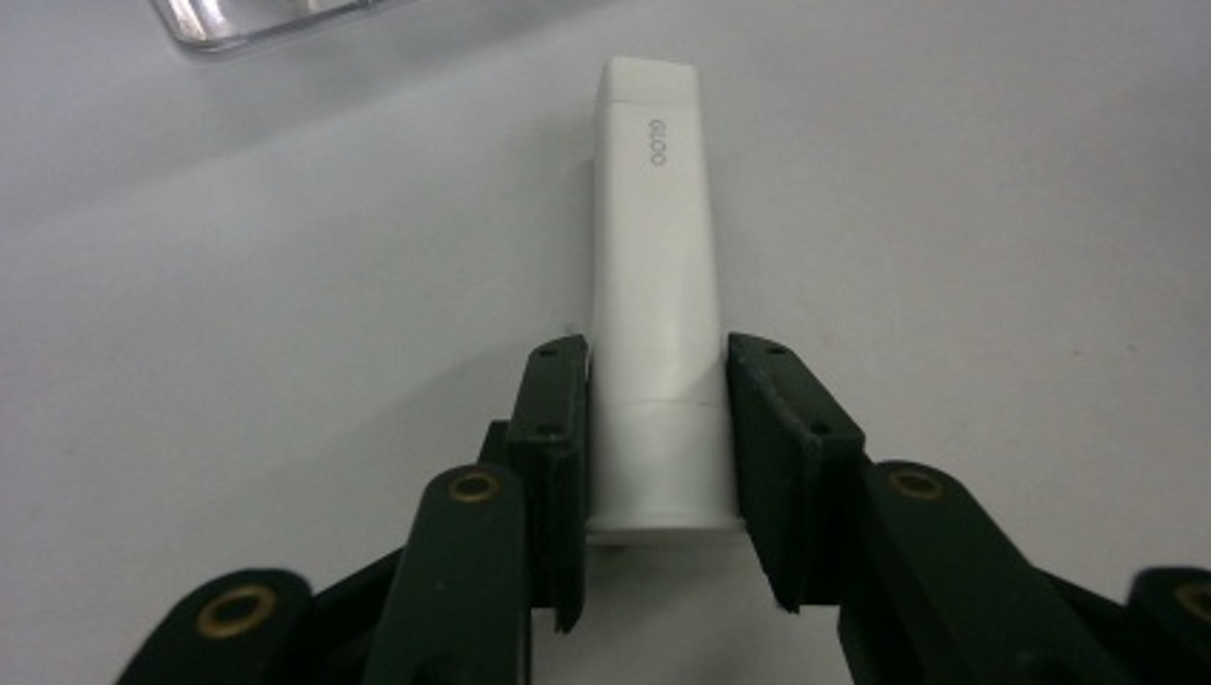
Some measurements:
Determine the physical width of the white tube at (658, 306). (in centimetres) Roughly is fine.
2 cm
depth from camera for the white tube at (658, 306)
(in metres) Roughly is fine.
0.09 m
